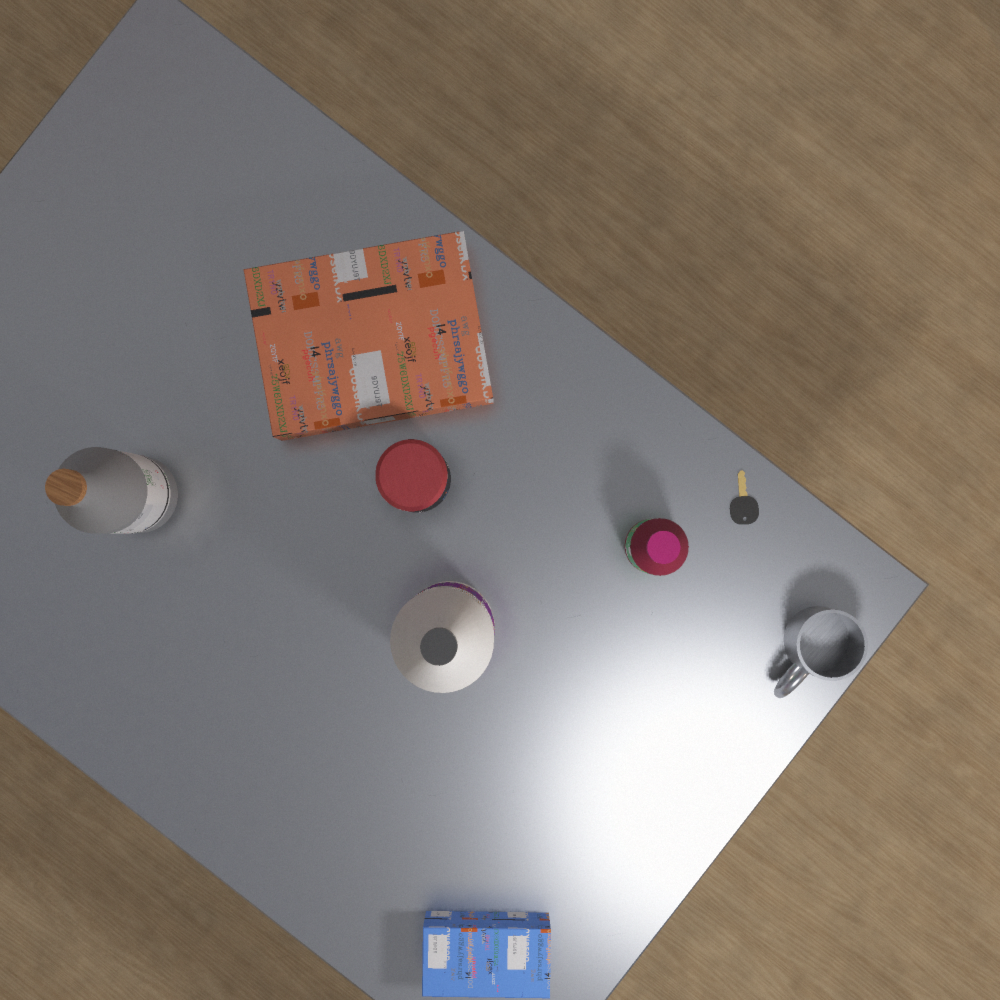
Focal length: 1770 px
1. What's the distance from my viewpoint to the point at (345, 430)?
1.74 m
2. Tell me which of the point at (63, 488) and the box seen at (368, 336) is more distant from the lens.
the box seen at (368, 336)
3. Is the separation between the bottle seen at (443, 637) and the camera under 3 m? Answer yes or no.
yes
